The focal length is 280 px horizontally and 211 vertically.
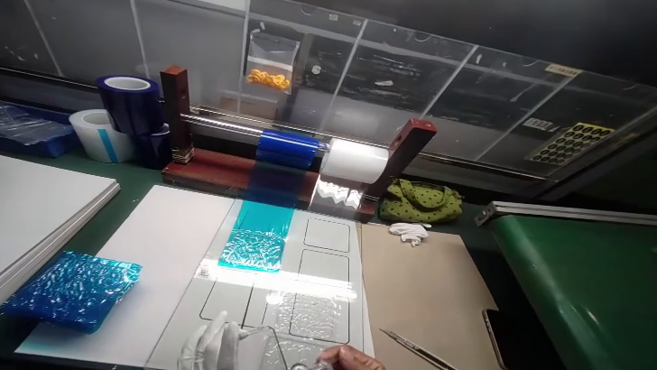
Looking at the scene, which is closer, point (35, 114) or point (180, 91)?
point (180, 91)

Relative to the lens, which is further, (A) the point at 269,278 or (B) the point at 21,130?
(B) the point at 21,130

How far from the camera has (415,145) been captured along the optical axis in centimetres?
64.2

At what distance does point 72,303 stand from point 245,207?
1.305 feet

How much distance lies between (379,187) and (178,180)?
1.684ft

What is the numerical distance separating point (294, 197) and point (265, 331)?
0.387 meters

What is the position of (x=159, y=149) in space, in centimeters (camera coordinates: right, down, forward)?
(-44.7, -12.7, 70.8)

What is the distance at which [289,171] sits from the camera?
0.700 metres

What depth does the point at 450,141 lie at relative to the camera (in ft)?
2.650

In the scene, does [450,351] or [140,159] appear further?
[140,159]

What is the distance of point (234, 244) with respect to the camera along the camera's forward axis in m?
0.583

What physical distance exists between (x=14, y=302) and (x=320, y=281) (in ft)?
1.687

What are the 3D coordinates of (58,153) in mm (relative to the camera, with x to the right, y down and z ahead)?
(-714, -114, 667)

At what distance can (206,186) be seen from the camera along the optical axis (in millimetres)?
694

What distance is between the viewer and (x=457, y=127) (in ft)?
2.566

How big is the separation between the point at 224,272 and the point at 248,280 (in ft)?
0.180

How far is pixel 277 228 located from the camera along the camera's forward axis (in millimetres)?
656

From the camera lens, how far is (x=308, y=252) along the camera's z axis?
0.633m

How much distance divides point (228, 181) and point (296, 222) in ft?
0.725

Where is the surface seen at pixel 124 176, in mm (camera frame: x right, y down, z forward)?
(-541, -34, 685)

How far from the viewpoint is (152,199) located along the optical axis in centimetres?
63.3
